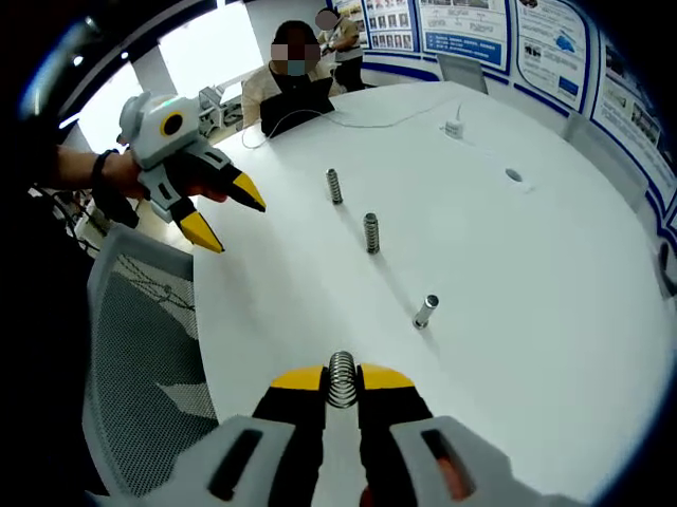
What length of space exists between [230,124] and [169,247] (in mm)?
2160

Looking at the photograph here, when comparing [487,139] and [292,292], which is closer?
[292,292]

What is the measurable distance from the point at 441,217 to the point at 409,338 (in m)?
0.175

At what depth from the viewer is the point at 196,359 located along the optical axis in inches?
9.69

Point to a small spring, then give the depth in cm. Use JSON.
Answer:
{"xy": [339, 381], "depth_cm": 10.2}

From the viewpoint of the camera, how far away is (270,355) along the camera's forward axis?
218mm

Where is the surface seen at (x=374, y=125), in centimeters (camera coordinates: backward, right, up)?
(-47.1, 7.9, 33.6)

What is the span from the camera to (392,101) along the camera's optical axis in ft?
1.873

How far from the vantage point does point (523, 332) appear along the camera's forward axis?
0.596 ft

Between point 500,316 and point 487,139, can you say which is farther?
point 487,139

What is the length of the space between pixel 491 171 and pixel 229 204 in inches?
20.05

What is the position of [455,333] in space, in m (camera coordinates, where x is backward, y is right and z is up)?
(-0.201, 0.116, -0.074)

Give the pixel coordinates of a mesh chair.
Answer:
(139, 350)

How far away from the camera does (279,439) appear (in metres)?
0.046

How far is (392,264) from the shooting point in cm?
25.7

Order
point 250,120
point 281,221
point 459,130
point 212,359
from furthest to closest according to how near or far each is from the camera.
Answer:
point 250,120
point 459,130
point 281,221
point 212,359

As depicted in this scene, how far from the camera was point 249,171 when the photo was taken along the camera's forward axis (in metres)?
0.442

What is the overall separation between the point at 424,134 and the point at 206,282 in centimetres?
51.9

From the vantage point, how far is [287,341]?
0.738 feet
